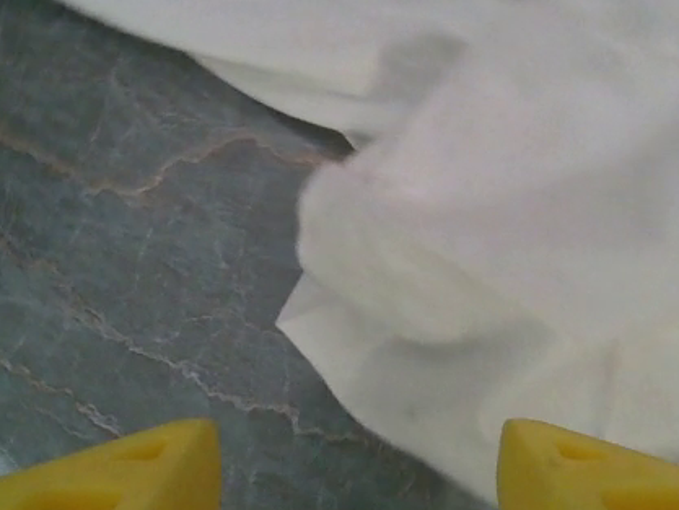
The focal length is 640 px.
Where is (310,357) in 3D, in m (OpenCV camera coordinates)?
(-0.009, 0.031, 0.199)

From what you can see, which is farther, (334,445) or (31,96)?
(31,96)

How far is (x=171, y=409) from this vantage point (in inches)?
7.93

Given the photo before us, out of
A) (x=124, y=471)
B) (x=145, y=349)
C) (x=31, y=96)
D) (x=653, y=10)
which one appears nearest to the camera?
(x=124, y=471)

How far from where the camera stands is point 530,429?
0.087 m

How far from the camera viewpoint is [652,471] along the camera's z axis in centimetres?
7.5

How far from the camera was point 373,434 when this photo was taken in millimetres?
200

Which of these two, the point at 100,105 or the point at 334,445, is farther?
the point at 100,105

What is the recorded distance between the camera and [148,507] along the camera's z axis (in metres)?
0.069

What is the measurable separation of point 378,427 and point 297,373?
31 mm

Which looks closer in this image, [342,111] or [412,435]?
[412,435]

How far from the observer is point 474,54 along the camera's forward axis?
0.183 m

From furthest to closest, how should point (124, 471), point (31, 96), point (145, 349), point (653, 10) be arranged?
point (31, 96)
point (145, 349)
point (653, 10)
point (124, 471)

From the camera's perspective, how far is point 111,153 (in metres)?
0.221

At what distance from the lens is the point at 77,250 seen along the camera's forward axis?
213mm

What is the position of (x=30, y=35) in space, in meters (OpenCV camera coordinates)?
(-0.114, -0.081, 0.232)

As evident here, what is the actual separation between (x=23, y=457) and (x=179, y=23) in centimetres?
14.8

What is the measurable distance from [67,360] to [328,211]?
0.338 feet

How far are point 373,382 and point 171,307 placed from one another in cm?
6.9

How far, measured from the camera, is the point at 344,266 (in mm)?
168

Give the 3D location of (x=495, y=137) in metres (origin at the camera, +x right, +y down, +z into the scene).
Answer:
(0.043, -0.033, 0.174)

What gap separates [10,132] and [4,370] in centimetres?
8.2

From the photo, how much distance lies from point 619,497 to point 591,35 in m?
0.147
